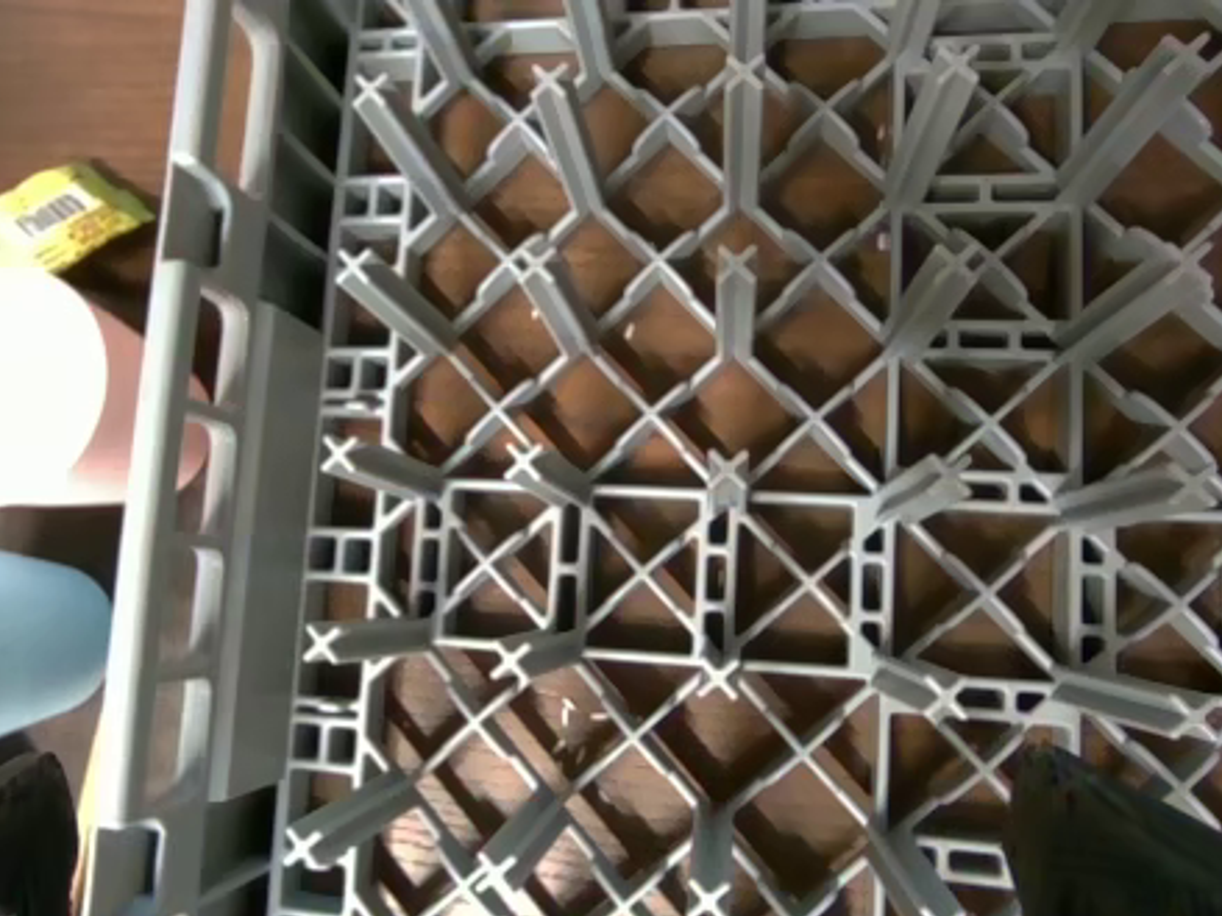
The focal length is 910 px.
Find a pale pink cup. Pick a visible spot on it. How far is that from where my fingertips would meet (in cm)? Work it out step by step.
Where the fingertips would meet: pixel (546, 828), depth ≈ 9.5 cm
Pale pink cup: pixel (15, 360), depth ≈ 28.2 cm
Ahead = object depth - fingertip depth = 28.2 - 9.5 = 18.7 cm
Right of the fingertips ≈ -16.7 cm
Down from the fingertips ≈ -7.7 cm
Distance = √(ahead² + right² + down²) = √(18.7² + (-16.7)² + (-7.7)²) = 26.2 cm
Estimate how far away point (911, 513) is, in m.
0.266
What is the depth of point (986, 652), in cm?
28.6
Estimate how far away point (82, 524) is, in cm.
36.4
